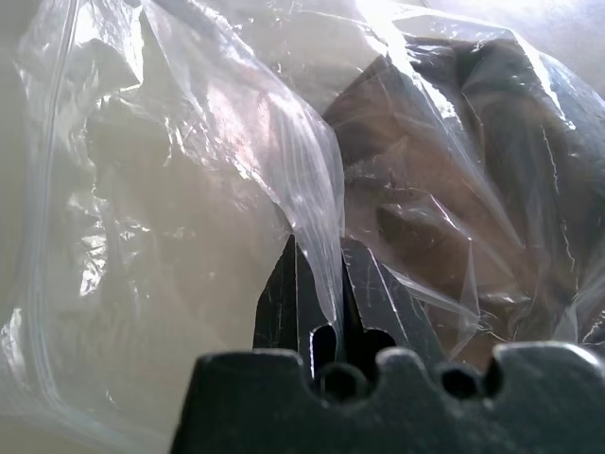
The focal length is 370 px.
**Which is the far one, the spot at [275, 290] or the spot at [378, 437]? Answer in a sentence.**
Between the spot at [275, 290] and the spot at [378, 437], the more distant from the lens is the spot at [275, 290].

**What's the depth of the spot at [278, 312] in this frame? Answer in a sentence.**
The spot at [278, 312] has a depth from the camera of 0.07 m.

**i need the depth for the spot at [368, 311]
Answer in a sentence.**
The distance between the camera and the spot at [368, 311] comes out to 0.07 m.

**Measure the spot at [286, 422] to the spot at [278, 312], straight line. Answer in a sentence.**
The spot at [286, 422] and the spot at [278, 312] sit about 0.02 m from each other.

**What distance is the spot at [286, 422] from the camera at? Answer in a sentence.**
The range from the camera to the spot at [286, 422] is 0.05 m.

